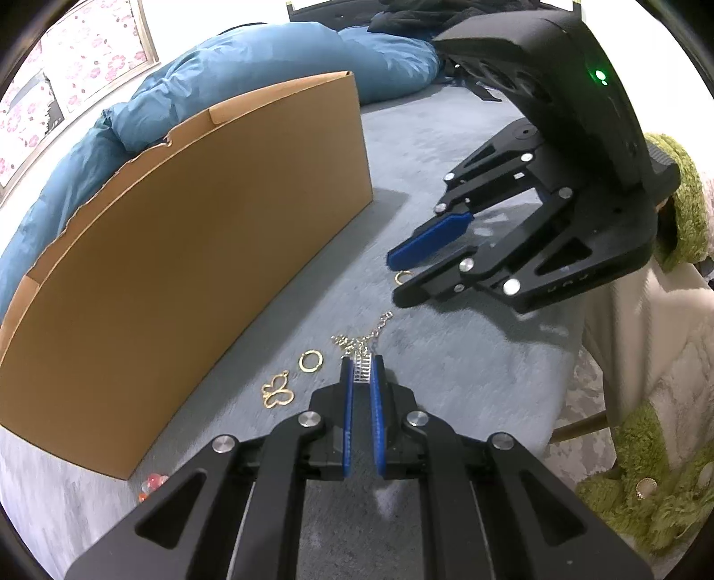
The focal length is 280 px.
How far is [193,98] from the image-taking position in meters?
0.300

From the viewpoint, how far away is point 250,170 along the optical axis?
0.377 feet

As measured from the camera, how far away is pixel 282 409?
124 millimetres

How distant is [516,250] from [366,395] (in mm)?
88

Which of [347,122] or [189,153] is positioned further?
[347,122]

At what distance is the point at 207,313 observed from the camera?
129mm

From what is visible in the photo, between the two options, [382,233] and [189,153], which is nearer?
[189,153]

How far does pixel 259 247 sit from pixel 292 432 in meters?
0.106

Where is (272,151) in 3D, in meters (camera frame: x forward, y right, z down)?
(0.120, -0.043, -0.075)

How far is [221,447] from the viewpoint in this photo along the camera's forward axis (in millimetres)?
61

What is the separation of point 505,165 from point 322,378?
0.495 feet

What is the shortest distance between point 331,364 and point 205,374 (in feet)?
0.255

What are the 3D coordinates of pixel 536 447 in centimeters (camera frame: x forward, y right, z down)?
(9.2, 8.1, 6.6)

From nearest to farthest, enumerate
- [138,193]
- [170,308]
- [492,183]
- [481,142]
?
1. [138,193]
2. [170,308]
3. [492,183]
4. [481,142]

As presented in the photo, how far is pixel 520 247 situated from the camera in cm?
9.7

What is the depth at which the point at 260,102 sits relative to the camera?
0.193 meters

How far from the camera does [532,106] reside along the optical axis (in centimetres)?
7.4
